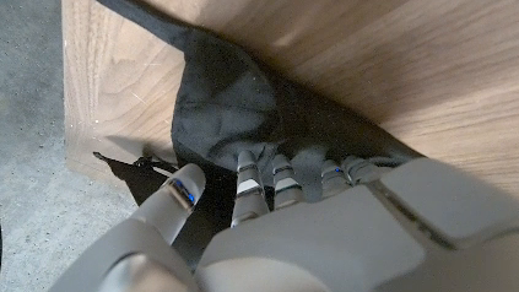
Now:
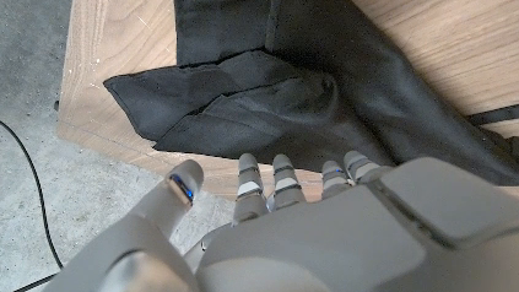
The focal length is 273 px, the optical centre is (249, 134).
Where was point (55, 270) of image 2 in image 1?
out of view
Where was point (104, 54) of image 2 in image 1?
[102, 117]
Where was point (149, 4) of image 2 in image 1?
[142, 84]
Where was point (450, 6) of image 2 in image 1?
[518, 124]
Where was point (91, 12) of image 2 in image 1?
[83, 85]
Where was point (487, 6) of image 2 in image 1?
out of view
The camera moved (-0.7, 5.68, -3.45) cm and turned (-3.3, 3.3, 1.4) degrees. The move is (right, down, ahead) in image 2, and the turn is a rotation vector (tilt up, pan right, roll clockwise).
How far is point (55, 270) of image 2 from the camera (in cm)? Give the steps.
Match in image 1: out of view, so can't triangulate
Estimated depth: about 79.0 cm
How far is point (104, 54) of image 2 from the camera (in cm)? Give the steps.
Match in image 1: (102, 117)
Lens distortion: small, but non-square pixels can throw off triangulation
Estimated depth: about 31.9 cm
